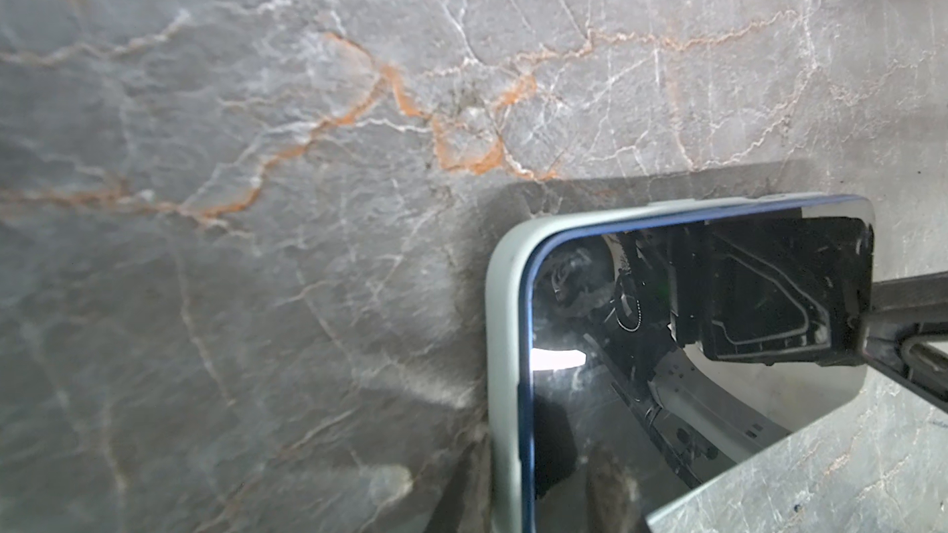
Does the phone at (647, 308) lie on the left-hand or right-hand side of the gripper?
Right, as far as I can tell.

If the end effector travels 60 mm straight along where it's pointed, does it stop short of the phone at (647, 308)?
No

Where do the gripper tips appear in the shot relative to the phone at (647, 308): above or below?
In the shot, the gripper tips are below the phone at (647, 308).

